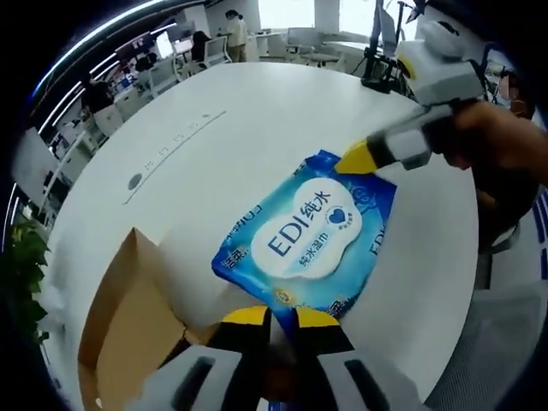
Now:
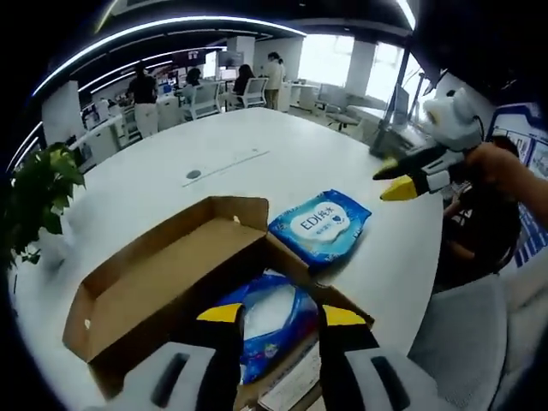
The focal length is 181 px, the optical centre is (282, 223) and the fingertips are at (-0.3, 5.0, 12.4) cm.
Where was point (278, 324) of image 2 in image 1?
out of view
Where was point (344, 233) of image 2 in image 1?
[353, 247]
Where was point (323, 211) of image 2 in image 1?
[310, 205]
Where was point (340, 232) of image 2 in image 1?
[346, 248]
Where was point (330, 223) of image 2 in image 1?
[327, 232]
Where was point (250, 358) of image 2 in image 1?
out of view
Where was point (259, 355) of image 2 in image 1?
out of view
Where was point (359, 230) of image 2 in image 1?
[380, 236]
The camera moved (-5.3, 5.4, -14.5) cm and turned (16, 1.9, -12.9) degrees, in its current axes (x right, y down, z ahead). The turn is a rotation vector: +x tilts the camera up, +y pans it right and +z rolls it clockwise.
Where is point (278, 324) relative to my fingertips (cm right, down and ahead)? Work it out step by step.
Same point in image 1: out of view, so can't triangulate
Depth by eye ≈ 16.4 cm
Right of the camera ≈ -0.4 cm
Down from the camera ≈ 10.3 cm
From the fingertips = (right, down, depth) − fingertips = (-0.4, 10.3, 16.4) − (-0.3, 5.0, 12.4) = (-0.1, 5.3, 4.0) cm
Between the fingers? no
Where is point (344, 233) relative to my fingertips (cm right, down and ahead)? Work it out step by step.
Same point in image 1: (353, 247)
Lens distortion: small
With the camera's turn undone = (353, 247) rotated by (-16, -1.9, 12.9) degrees = (339, 317)
Disparity in y = 317 − 233 = 84 px
Pixels from centre = 317 − 223 = 94 px
Depth = (focal length × move down − pixels from centre × move ahead) ÷ disparity = (181 × 5.4 − 94 × (-14.5)) ÷ 84 = (977.4 − (-1363)) ÷ 84 = 2340.4 ÷ 84 = 27.9 cm
Right of the camera ≈ 10.0 cm
Down from the camera ≈ 1.6 cm
From the fingertips = (right, down, depth) − fingertips = (10.0, 1.6, 27.9) − (-0.3, 5.0, 12.4) = (10.3, -3.4, 15.5) cm
Between the fingers? no
